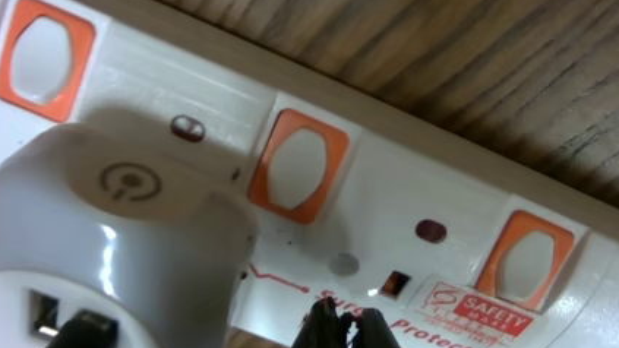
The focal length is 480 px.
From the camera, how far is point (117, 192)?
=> 79 mm
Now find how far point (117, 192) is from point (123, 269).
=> 12 mm
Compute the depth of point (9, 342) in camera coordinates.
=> 88 mm
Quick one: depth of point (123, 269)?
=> 75 mm
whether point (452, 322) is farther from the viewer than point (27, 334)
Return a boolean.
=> true
